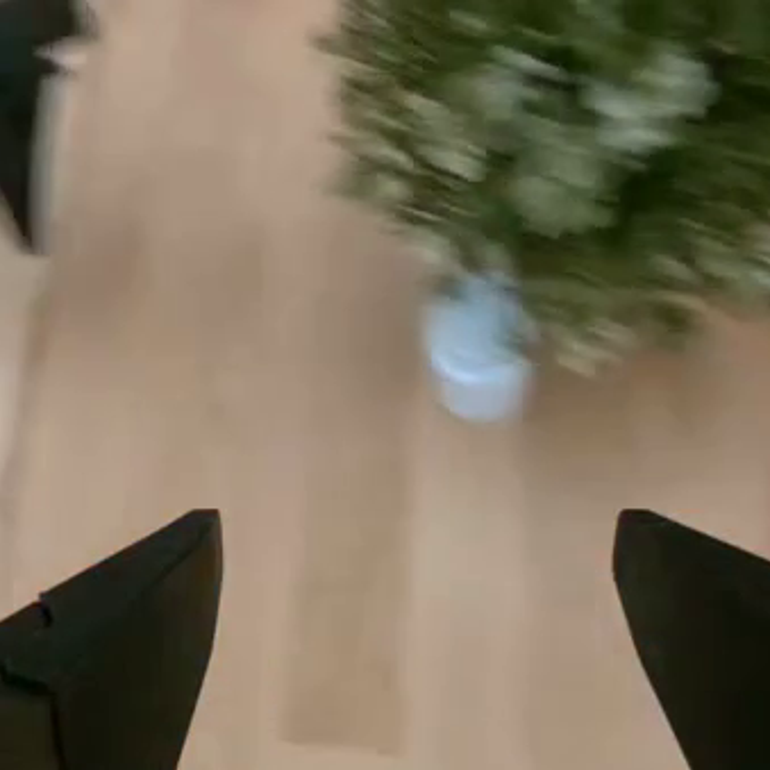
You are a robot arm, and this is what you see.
### Looking at this photo, what's the depth of the plant? Reply in plain English.
Looking through the camera, the plant is about 0.179 m away.

### The gripper needs to line up with the plant; what side-to-side move does that take? Reply in plain English.
The off-center distance of the plant from the gripper centerline is 0.062 m right.

### In this camera frame, is the plant above or below where the gripper is pointing, i.e. should it move up or down? Reply in plain English.
From the wrist cam's viewpoint, getting the tool on the plant means going up.

